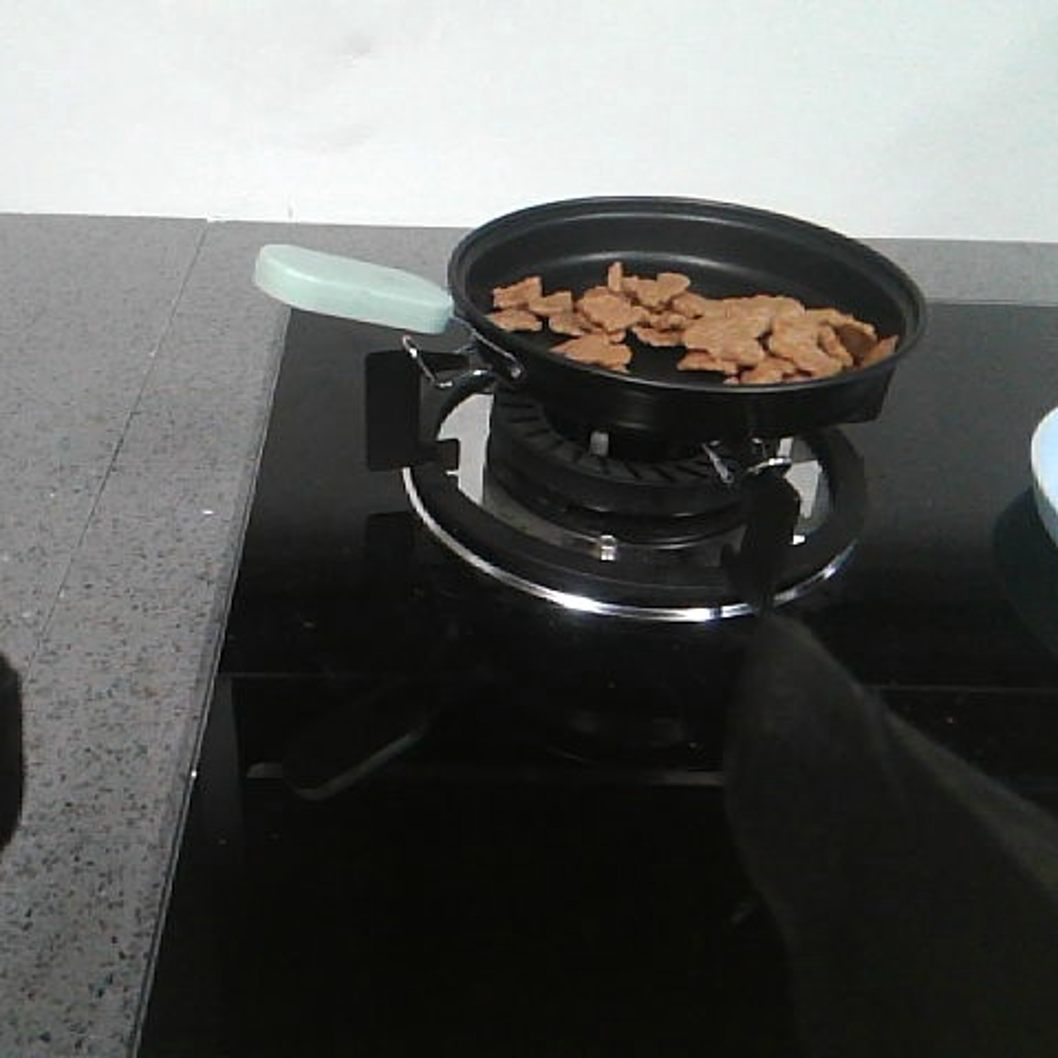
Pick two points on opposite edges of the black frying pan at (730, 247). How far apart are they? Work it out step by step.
True size ≈ 20.5 cm
Opposite edges: (260, 254), (907, 352)
Apparent size = √((907 − 260)² + (352 − 254)²) = 654 px
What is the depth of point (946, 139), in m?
0.636
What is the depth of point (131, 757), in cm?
31.8
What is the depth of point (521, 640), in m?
0.357
